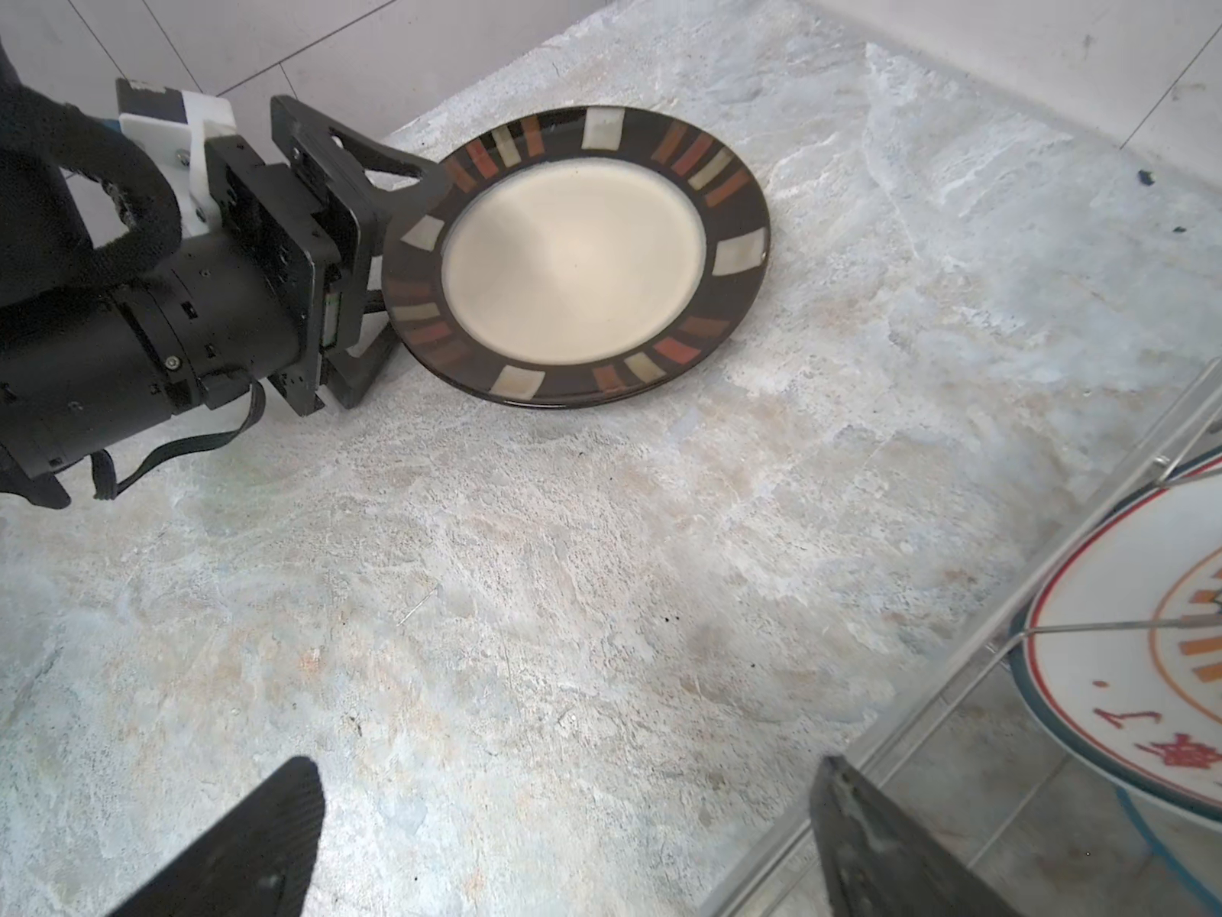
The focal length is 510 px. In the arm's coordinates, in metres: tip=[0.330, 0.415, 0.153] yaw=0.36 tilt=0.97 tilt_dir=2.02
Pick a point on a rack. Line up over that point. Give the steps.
Rack: pixel (780, 861)
Spot straight below the gripper: (586, 792)
Error right in the picture ≈ 0.071 m
Error up in the picture ≈ -0.021 m
Picture right, in the arm's axes = (cos(yaw), sin(yaw)) = (cos(0.36), sin(0.36)) = (0.936, 0.352)
Picture up, in the arm's axes = (-sin(yaw), cos(yaw)) = (-0.352, 0.936)
Move = error right · picture right + error up · picture up = 0.071 · (0.936, 0.352) + (-0.021) · (-0.352, 0.936) = (0.074, 0.005) m
Target = tip + move = (0.330, 0.415) + (0.074, 0.005) = (0.404, 0.420) m
Length of the move = √(0.074² + 0.005²) = 0.074 m
Already lined up (within 0.02 m)? 0.074 ≥ 0.02, so no
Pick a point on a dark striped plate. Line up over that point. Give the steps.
Dark striped plate: pixel (576, 275)
Spot straight below the gripper: (586, 792)
Error right in the picture ≈ 0.006 m
Error up in the picture ≈ 0.246 m
Picture right, in the arm's axes = (cos(yaw), sin(yaw)) = (cos(0.36), sin(0.36)) = (0.936, 0.352)
Picture up, in the arm's axes = (-sin(yaw), cos(yaw)) = (-0.352, 0.936)
Move = error right · picture right + error up · picture up = 0.006 · (0.936, 0.352) + 0.246 · (-0.352, 0.936) = (-0.081, 0.232) m
Target = tip + move = (0.330, 0.415) + (-0.081, 0.232) = (0.249, 0.647) m
Length of the move = √((-0.081)² + 0.232²) = 0.246 m
Already lined up (within 0.02 m)? 0.246 ≥ 0.02, so no
